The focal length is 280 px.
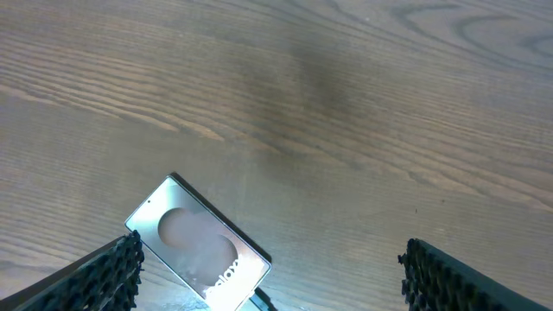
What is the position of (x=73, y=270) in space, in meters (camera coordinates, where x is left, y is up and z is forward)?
(0.052, -0.029, 0.070)

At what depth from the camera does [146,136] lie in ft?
1.155

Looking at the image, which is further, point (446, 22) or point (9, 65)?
point (446, 22)

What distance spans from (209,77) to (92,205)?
212 millimetres

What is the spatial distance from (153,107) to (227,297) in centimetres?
24.9

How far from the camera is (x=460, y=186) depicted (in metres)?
0.362

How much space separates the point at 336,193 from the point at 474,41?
0.315 m

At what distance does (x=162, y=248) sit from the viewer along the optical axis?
0.319m

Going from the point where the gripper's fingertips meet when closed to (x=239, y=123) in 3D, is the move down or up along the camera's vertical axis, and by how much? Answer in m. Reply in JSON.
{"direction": "up", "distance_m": 0.075}

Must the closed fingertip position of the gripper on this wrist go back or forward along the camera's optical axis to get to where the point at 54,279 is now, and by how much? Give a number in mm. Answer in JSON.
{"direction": "back", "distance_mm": 28}

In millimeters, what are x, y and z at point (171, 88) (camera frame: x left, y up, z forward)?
(142, 88, 368)

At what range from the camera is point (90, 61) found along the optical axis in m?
0.370

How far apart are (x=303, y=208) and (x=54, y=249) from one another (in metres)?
0.291

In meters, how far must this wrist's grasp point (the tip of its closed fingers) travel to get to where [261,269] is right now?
0.242

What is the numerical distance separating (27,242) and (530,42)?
72.5 centimetres

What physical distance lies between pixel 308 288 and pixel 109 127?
12.36 inches

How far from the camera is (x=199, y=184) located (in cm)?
34.3

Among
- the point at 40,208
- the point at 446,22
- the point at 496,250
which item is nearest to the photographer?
the point at 40,208

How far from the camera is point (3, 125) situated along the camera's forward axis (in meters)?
0.344

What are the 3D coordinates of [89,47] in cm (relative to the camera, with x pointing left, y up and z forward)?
(25.6, 14.6, 37.4)

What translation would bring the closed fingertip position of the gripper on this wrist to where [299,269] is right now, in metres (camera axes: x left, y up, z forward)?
(-0.025, -0.100, 0.233)

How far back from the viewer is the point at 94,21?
0.383 meters

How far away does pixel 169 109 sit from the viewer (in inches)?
14.24

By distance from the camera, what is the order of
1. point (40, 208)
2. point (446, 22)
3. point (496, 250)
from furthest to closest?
1. point (446, 22)
2. point (496, 250)
3. point (40, 208)

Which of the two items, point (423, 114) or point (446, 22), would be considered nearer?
point (423, 114)

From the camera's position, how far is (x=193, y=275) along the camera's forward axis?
31.7cm

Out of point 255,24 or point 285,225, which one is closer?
point 285,225
